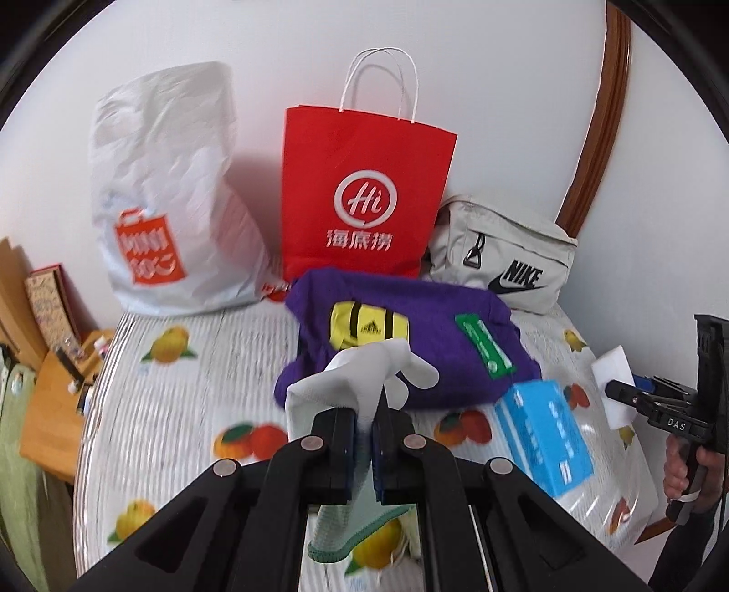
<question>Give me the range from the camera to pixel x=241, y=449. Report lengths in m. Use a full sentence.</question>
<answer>The distance between the lens and pixel x=241, y=449 is 0.248 meters.</answer>
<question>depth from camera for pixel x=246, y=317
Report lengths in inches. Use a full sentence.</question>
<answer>The estimated depth of pixel x=246, y=317 from the camera is 14.9 inches.</answer>
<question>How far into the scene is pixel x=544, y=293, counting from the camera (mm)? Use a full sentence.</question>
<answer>Pixel x=544, y=293 appears at a camera distance of 482 millimeters.</answer>
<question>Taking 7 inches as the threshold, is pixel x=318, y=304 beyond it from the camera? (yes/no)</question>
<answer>Yes.</answer>
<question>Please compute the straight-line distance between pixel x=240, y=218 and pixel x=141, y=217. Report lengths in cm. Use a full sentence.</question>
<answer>The real-world distance between pixel x=240, y=218 and pixel x=141, y=217 is approximately 13.1 centimeters.</answer>
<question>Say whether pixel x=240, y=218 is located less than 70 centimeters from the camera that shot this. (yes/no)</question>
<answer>Yes.</answer>
